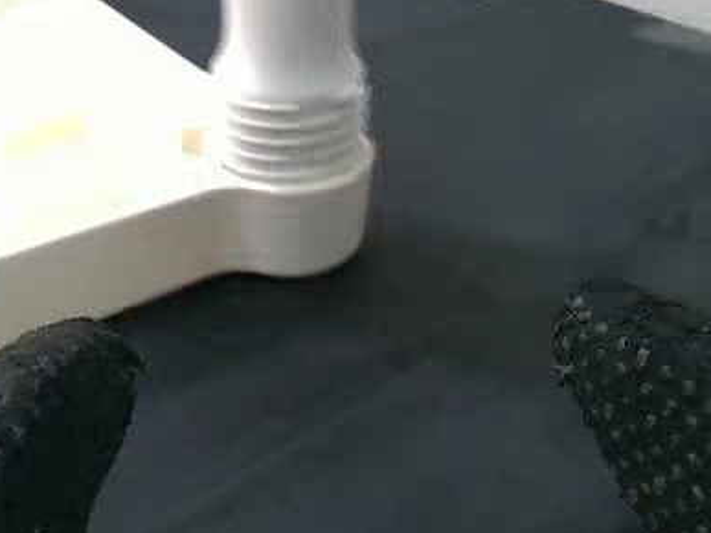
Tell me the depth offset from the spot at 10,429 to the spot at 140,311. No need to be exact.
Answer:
Roughly 18 cm.
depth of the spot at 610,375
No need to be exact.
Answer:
Roughly 9 cm.
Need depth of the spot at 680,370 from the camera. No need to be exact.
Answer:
Roughly 8 cm.
